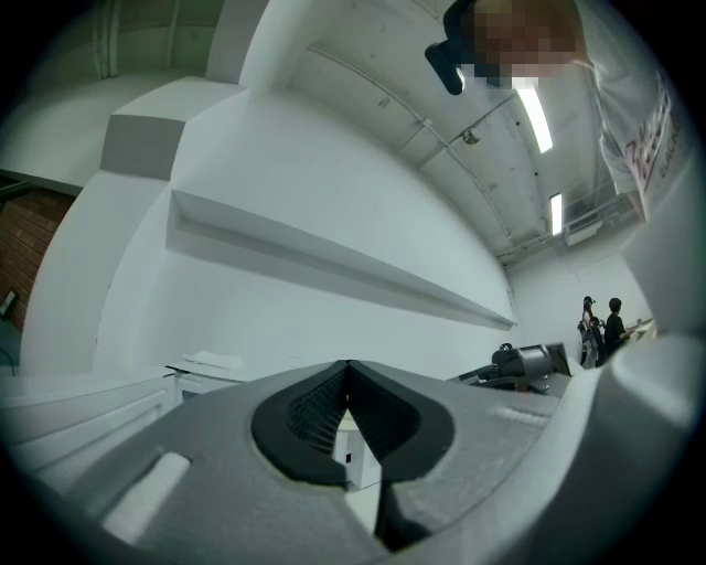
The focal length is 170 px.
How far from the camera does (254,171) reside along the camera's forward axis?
0.555m

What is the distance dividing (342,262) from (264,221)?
392 millimetres

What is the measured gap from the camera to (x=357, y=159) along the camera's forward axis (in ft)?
3.348

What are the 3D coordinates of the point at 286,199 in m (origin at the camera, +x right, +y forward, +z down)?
(-0.249, 0.596, -0.318)

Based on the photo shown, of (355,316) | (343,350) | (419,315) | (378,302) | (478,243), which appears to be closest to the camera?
(343,350)

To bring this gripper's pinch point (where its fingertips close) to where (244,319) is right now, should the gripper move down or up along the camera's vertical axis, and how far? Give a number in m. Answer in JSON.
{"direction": "down", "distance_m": 0.088}

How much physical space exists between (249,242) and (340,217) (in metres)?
0.402

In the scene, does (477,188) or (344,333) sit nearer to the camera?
(344,333)

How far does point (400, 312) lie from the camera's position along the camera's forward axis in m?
0.952

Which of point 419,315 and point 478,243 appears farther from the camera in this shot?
point 478,243

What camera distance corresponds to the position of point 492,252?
9.520 ft

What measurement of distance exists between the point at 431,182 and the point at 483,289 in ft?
4.877

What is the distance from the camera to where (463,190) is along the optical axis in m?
1.921

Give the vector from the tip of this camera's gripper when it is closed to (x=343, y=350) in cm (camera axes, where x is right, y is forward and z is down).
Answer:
(-3.4, 58.0, 25.3)

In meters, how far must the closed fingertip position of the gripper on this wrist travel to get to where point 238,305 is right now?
0.586

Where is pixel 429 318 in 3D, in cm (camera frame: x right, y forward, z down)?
(56.6, 109.6, 27.3)

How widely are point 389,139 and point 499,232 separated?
2.735 meters

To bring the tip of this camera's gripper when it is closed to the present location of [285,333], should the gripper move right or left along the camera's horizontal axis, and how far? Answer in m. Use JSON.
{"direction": "left", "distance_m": 0.250}

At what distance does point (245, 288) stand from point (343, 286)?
43.1cm

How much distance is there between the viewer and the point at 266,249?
65.3cm

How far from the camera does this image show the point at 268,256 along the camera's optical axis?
2.131 feet

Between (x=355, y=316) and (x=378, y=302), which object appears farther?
(x=378, y=302)

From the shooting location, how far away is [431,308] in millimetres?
1148

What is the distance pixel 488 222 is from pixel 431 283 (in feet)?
8.552

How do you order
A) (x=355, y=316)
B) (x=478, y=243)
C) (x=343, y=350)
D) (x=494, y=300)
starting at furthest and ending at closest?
1. (x=478, y=243)
2. (x=494, y=300)
3. (x=355, y=316)
4. (x=343, y=350)

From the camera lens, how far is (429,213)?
1359 millimetres

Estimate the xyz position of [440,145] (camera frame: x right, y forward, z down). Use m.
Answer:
(1.021, 1.427, -1.516)
